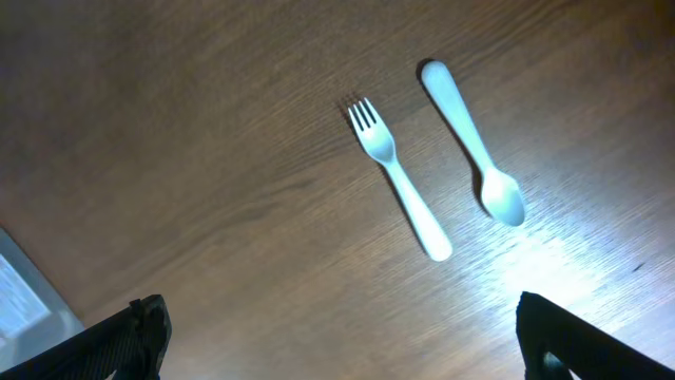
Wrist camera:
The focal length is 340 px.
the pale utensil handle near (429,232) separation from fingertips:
22.8 cm
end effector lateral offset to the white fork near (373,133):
right 3.2 cm
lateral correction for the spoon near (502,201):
right 14.7 cm
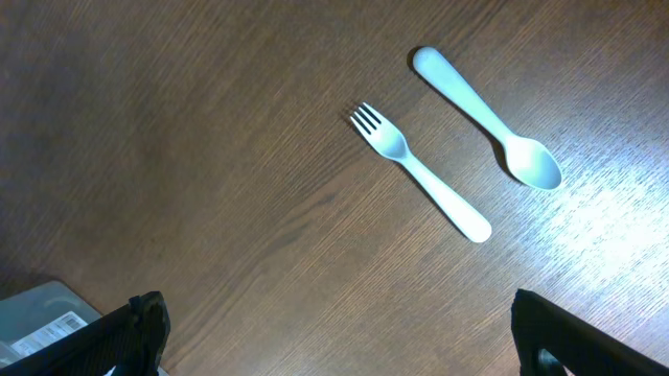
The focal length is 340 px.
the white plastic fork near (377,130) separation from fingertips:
21.7 cm
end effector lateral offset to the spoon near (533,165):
right 16.9 cm
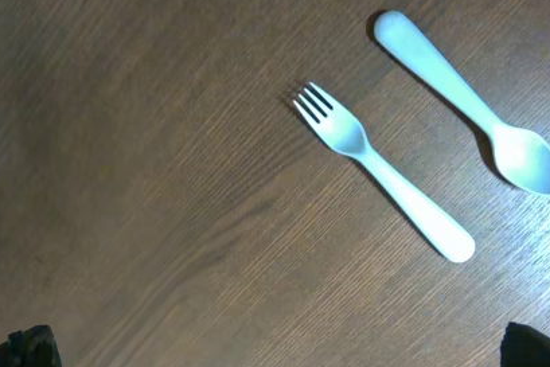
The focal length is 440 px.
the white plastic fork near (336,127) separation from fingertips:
21.6 cm
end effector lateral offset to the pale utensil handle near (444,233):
right 11.8 cm
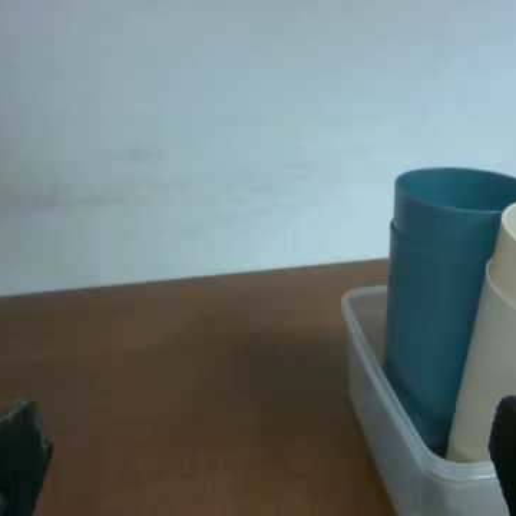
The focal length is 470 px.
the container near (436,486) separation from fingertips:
18.9 cm
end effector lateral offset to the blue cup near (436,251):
right 9.9 cm
